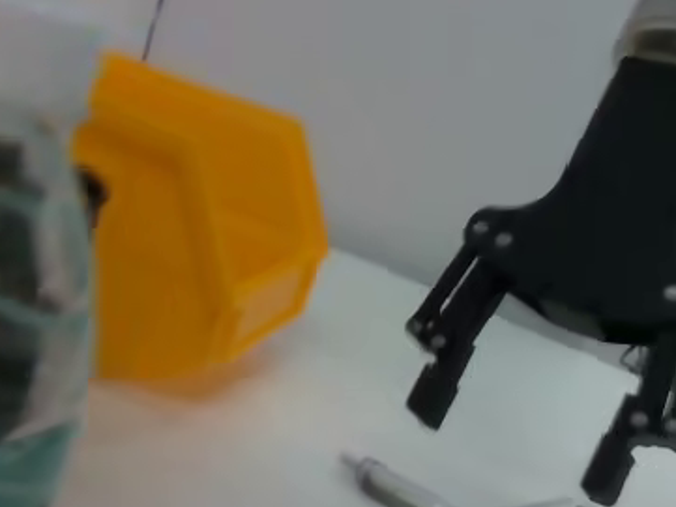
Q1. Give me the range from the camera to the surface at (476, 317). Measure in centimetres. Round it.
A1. ~42 centimeters

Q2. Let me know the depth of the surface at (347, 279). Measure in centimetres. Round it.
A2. ~79 centimeters

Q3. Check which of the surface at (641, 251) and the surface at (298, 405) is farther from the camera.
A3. The surface at (298, 405)

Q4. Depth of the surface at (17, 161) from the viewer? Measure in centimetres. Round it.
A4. ~20 centimeters

